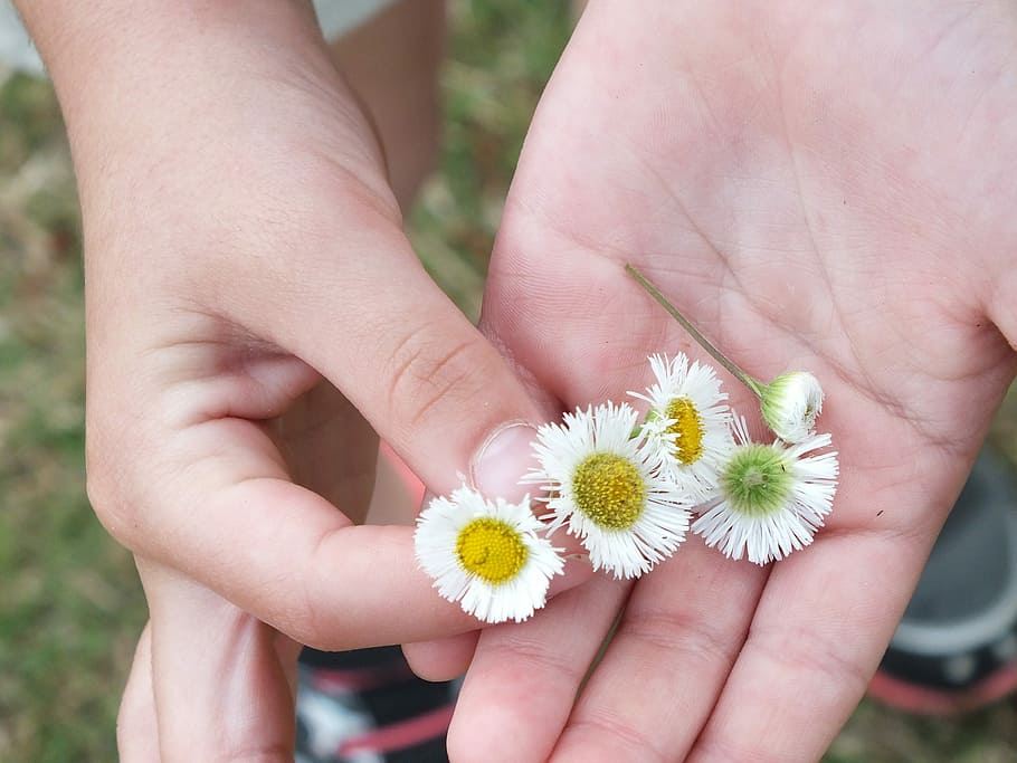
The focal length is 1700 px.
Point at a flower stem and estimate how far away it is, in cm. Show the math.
Position in the image: (696, 334)
Opposite edges: (626, 265), (761, 396)
Span in the image = sqrt((761 - 626)^2 + (396 - 265)^2) = 188 px
Real span: about 2.4 cm
Depth = focal length * real span / span in the image = 1700 * 2.4 / 188 = 21.7 cm
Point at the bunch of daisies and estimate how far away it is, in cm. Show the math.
Position in the image: (639, 487)
Opposite edges: (421, 564), (814, 427)
Span in the image = sqrt((814 - 421)^2 + (564 - 427)^2) = 416 px
Real span: about 5.1 cm
Depth = focal length * real span / span in the image = 1700 * 5.1 / 416 = 20.8 cm
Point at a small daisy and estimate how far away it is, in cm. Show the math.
Position in the image: (609, 489)
Opposite edges: (564, 416), (658, 561)
Span in the image = sqrt((658 - 564)^2 + (561 - 416)^2) = 173 px
Real span: about 2.1 cm
Depth = focal length * real span / span in the image = 1700 * 2.1 / 173 = 20.6 cm
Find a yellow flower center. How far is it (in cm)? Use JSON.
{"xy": [609, 490], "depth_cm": 20.8}
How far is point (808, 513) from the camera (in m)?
0.215
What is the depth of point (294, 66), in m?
0.220
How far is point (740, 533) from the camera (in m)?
0.214
